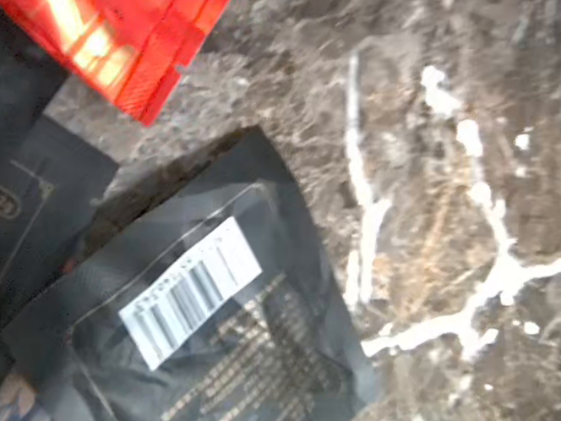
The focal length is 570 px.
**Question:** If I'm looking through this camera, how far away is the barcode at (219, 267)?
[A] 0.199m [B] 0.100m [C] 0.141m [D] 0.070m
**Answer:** C

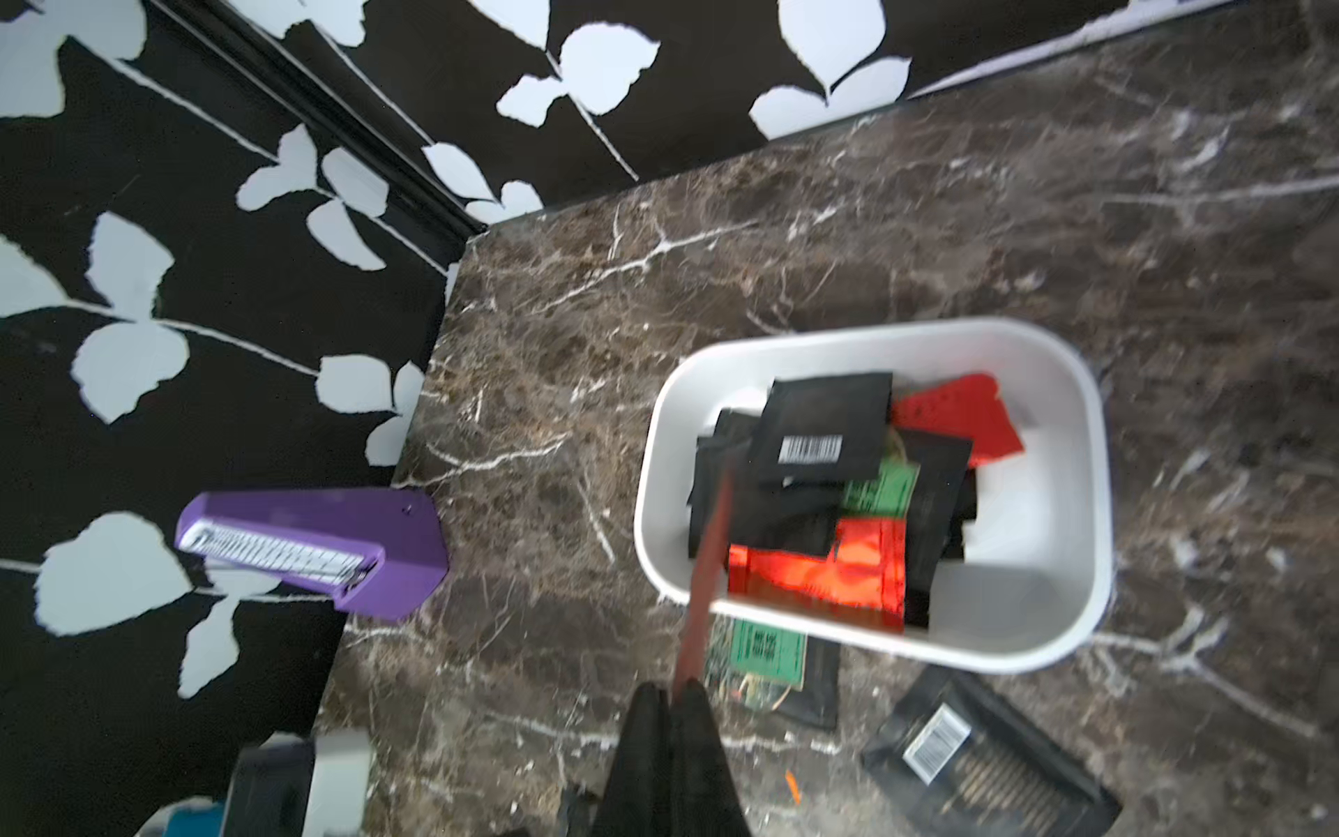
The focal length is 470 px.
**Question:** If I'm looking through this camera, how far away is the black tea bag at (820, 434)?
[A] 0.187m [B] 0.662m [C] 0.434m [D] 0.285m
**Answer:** D

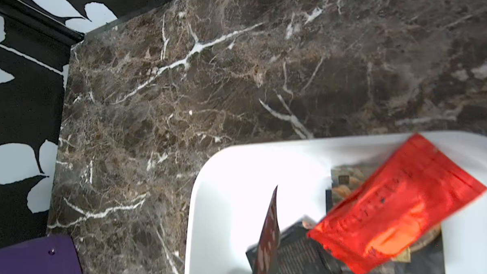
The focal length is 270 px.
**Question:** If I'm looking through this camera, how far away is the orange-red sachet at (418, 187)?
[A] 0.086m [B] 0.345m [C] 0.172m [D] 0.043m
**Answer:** C

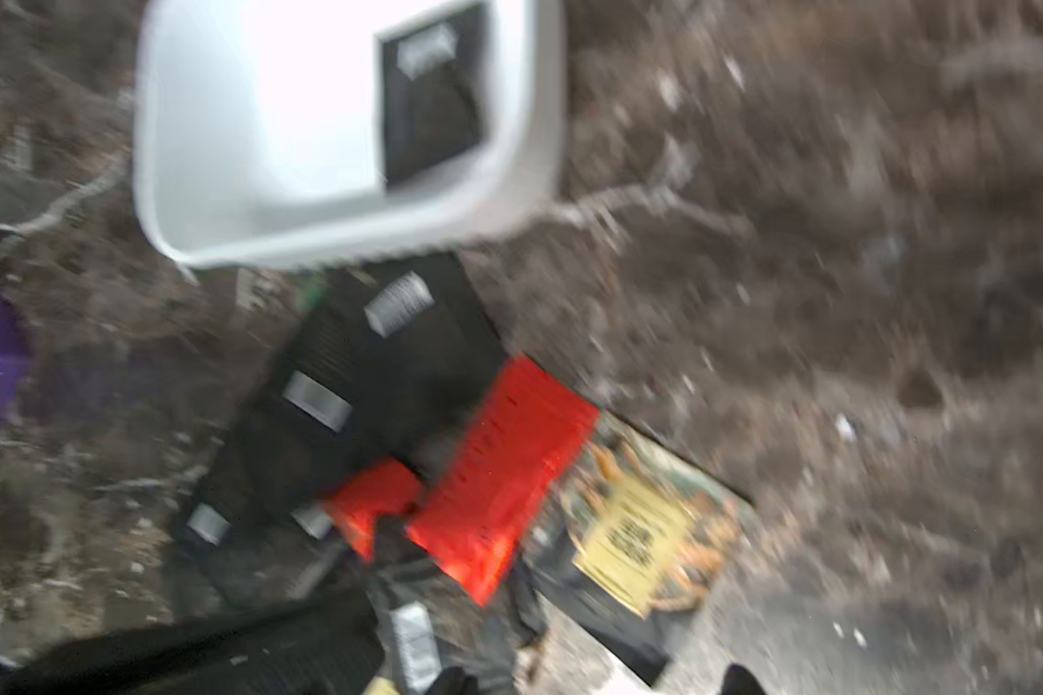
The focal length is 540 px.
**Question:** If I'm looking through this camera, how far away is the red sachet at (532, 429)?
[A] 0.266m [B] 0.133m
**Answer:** A

